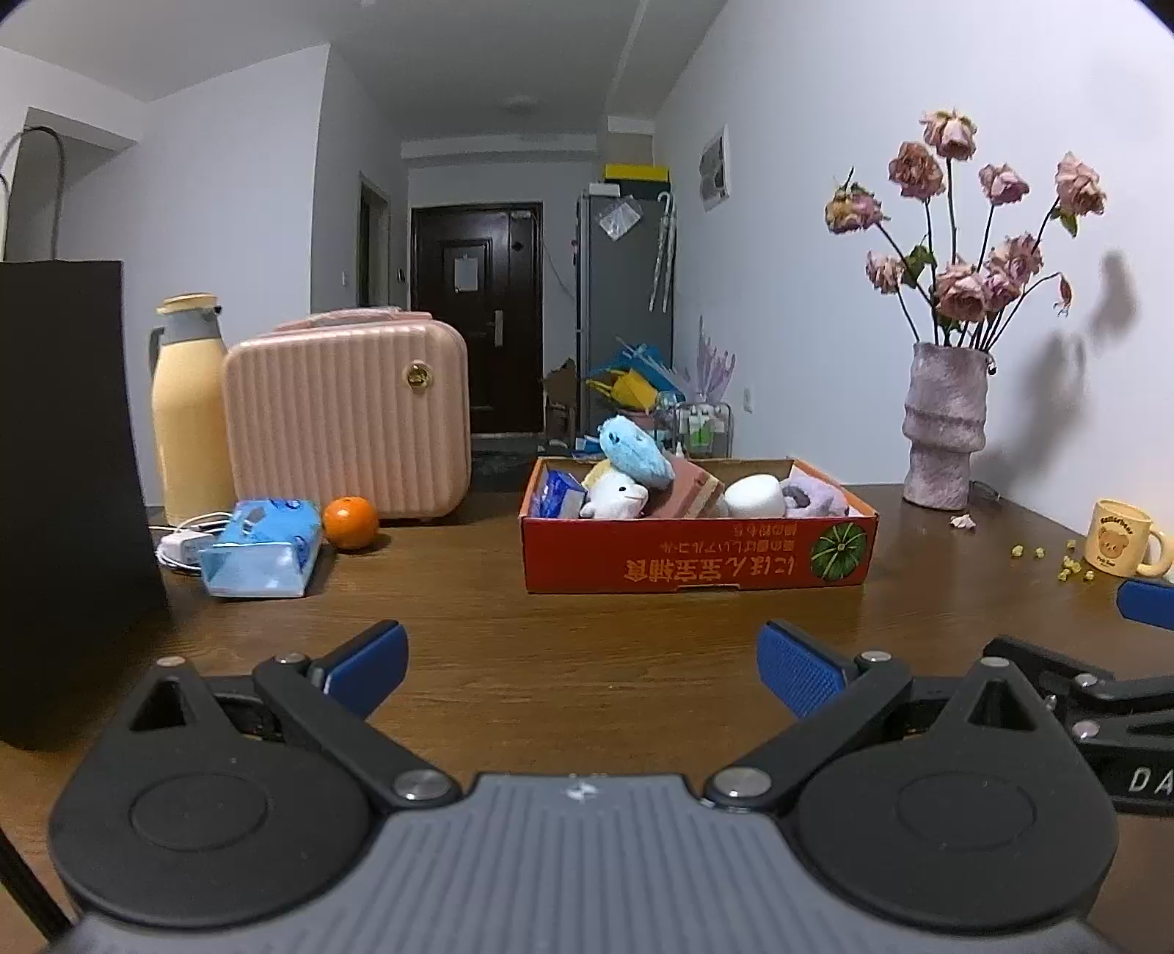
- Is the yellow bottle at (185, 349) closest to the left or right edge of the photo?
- Left
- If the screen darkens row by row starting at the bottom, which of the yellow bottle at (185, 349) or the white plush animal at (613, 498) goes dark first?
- The white plush animal
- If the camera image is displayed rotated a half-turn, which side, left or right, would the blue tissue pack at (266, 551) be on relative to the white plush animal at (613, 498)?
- Right
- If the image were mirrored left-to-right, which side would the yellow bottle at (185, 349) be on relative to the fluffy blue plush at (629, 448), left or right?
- Right
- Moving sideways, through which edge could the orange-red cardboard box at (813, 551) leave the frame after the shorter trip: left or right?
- Right
